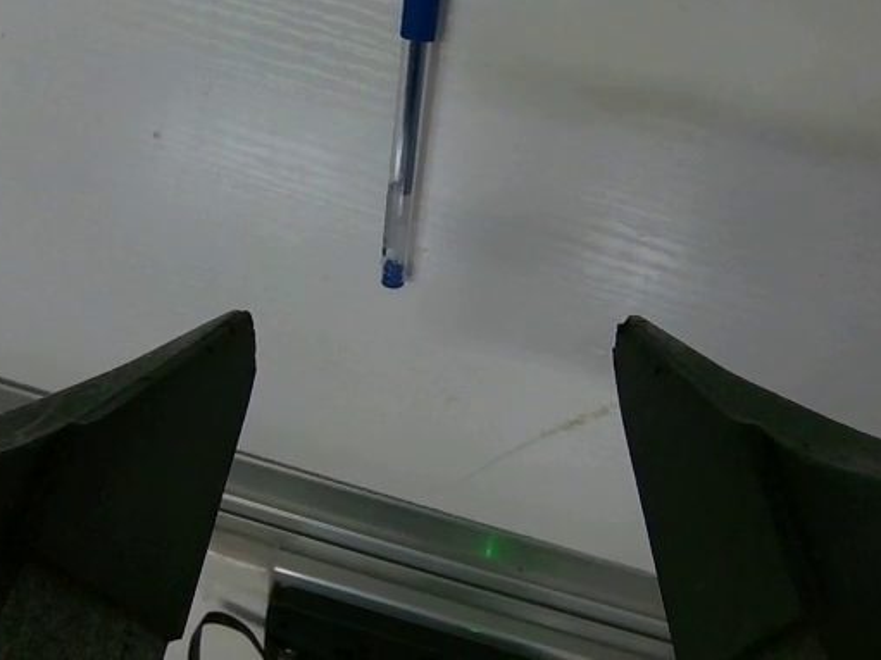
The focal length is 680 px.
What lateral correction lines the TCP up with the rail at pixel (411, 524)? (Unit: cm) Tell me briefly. Best guess: 1.6 centimetres left.
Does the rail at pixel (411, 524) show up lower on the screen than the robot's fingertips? Yes.
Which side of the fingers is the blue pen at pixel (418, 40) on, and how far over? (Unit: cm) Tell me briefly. Just about 0.6 centimetres left.
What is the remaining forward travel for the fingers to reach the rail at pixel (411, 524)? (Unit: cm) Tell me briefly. About 1.7 centimetres, forward only.
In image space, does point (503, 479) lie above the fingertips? No.
